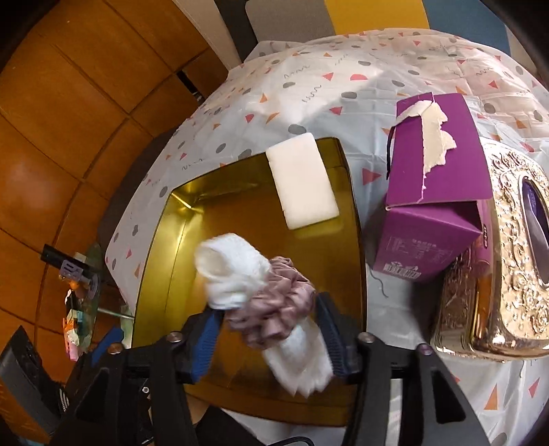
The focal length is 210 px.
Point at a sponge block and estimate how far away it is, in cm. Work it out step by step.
Position in the image: (302, 182)
Endpoints: (276, 189), (327, 173)
Span in the image = √((327 − 276)² + (189 − 173)²) = 53 px
Actual span ≈ 5.7 cm
Depth = focal length × actual span / span in the image = 210 × 5.7 / 53 = 22.6 cm
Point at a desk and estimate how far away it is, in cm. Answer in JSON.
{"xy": [343, 89], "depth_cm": 32.1}
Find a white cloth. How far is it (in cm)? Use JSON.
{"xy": [233, 271], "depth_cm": 10.0}
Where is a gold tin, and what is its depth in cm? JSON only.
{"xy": [165, 247], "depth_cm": 30.5}
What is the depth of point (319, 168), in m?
0.20
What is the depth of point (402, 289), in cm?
16.8
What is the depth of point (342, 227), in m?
0.22
